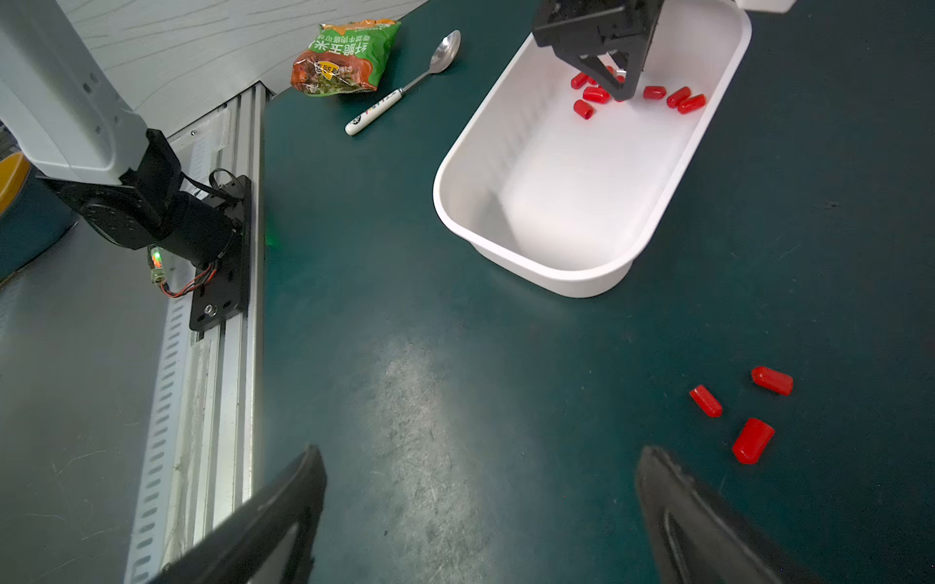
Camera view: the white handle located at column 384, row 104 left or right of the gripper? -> Left.
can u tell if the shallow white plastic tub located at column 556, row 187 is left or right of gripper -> Right.
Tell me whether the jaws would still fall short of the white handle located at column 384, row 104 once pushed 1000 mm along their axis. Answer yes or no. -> No.
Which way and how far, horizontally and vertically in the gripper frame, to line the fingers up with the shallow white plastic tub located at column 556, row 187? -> Right by 75 mm, then up by 27 mm.
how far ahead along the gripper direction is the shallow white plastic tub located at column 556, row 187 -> 255 mm.
